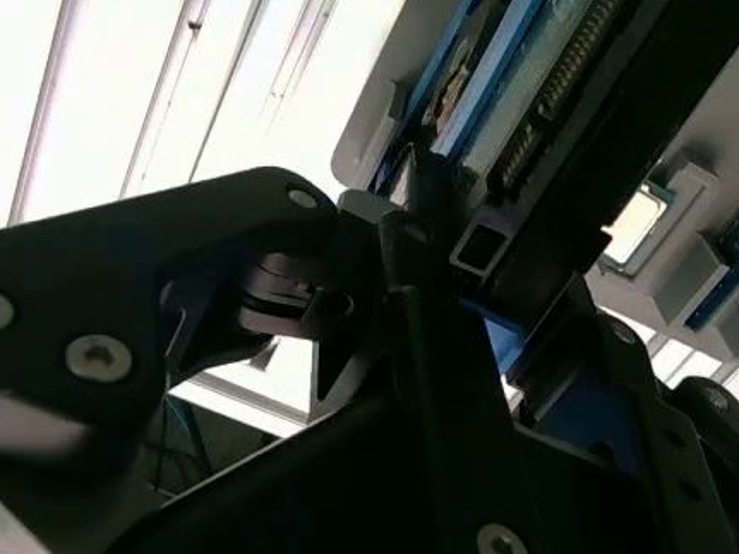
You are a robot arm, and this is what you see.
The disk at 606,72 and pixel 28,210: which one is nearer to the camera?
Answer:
disk at 606,72
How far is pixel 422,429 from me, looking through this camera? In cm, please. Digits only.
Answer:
7.4
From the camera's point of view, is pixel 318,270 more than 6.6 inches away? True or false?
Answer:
False.
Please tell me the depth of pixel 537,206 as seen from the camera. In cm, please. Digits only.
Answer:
10.4
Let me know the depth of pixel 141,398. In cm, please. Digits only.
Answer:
6.8
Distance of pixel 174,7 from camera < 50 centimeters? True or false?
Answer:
True.
